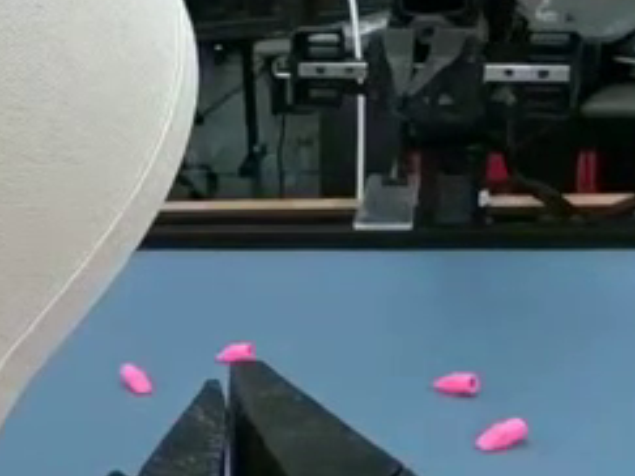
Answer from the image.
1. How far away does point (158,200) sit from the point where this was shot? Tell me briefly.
22.6 centimetres from the camera.
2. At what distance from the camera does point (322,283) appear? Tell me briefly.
About 68.7 centimetres.
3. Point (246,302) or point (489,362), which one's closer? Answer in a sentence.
Point (489,362) is closer to the camera.
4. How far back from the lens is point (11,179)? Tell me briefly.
Maybe 17.6 centimetres.
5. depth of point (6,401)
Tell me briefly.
About 19.6 centimetres.
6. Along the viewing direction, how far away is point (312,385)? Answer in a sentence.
I'd estimate 52.6 centimetres.
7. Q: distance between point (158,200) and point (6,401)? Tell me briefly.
Somewhere around 6.7 centimetres.
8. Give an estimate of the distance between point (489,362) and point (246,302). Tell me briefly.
About 19.2 centimetres, straight-line.
